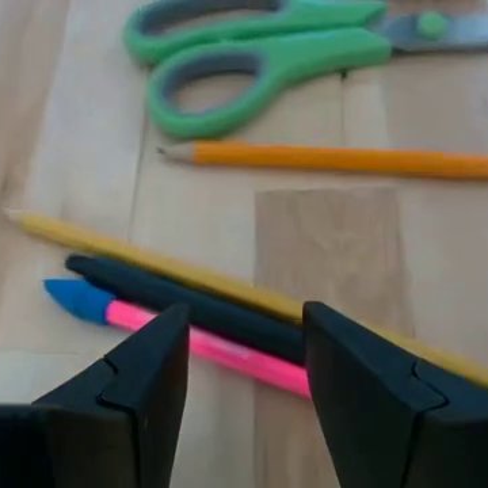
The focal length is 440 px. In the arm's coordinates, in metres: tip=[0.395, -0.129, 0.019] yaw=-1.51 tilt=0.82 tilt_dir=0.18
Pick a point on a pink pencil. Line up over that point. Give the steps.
Pink pencil: at (218, 344)
Going straight down, the gripper lands at: (251, 343)
Error right in the picture ≈ -0.010 m
Error up in the picture ≈ 0.001 m
Picture right, in the arm's axes = (cos(yaw), sin(yaw)) = (cos(-1.51), sin(-1.51)) = (0.061, -0.998)
Picture up, in the arm's axes = (-sin(yaw), cos(yaw)) = (0.998, 0.061)
Move = error right * picture right + error up * picture up = -0.010 * (0.061, -0.998) + 0.001 * (0.998, 0.061) = (0.000, 0.010) m
New position = tip + move = (0.395, -0.129) + (0.000, 0.010) = (0.395, -0.119) m
Length of the move = sqrt(0.000^2 + 0.010^2) = 0.010 m
Lined up before the move (within 0.02 m)? 0.010 < 0.02, so yes
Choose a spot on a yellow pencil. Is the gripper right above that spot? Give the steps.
Yellow pencil: at (179, 273)
Going straight down, the gripper lands at: (251, 343)
Error right in the picture ≈ -0.022 m
Error up in the picture ≈ 0.023 m
Picture right, in the arm's axes = (cos(yaw), sin(yaw)) = (cos(-1.51), sin(-1.51)) = (0.061, -0.998)
Picture up, in the arm's axes = (-sin(yaw), cos(yaw)) = (0.998, 0.061)
Move = error right * picture right + error up * picture up = -0.022 * (0.061, -0.998) + 0.023 * (0.998, 0.061) = (0.022, 0.023) m
New position = tip + move = (0.395, -0.129) + (0.022, 0.023) = (0.417, -0.106) m
Length of the move = sqrt(0.022^2 + 0.023^2) = 0.032 m
Lined up (within 0.02 m)? 0.032 >= 0.02, so no
